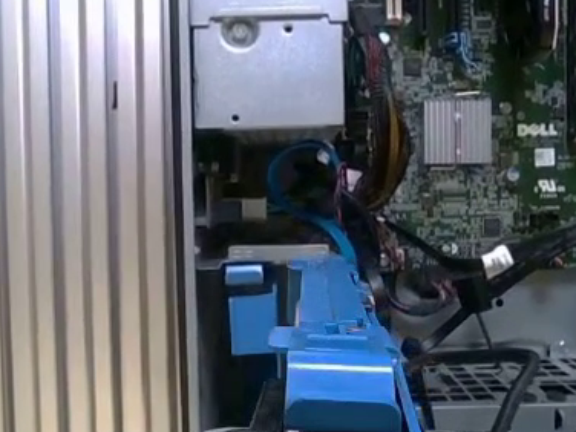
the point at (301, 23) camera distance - 0.250 m
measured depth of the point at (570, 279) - 0.415 m
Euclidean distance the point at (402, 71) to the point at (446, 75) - 0.029 m
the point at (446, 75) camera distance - 0.394 m
